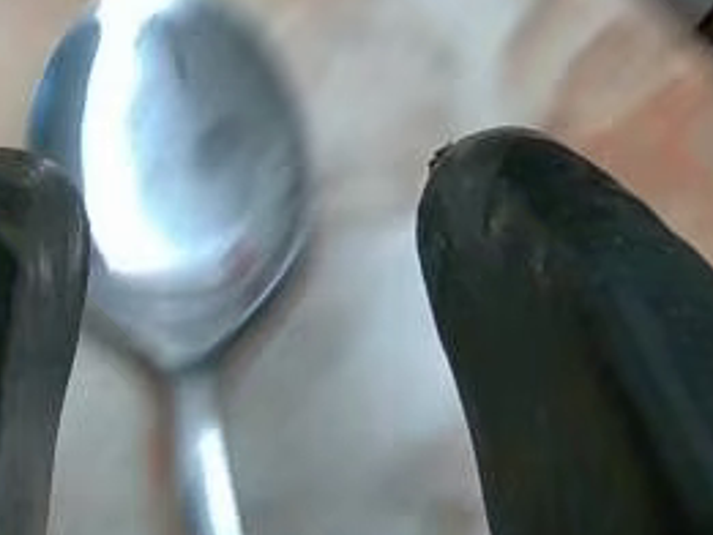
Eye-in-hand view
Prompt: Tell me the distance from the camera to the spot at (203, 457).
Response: 130 millimetres

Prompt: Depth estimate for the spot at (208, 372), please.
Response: 138 millimetres

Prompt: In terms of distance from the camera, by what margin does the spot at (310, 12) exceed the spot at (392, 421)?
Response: 55 millimetres

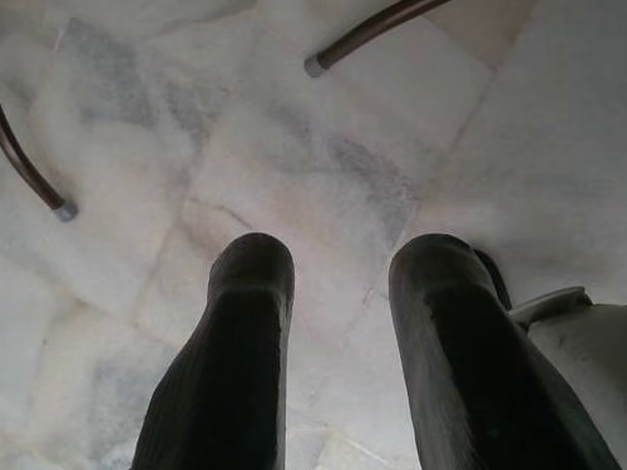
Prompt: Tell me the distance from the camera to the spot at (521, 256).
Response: 621 millimetres

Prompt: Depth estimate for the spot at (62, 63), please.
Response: 729 millimetres

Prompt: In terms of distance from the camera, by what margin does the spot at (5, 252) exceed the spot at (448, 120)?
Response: 130 millimetres

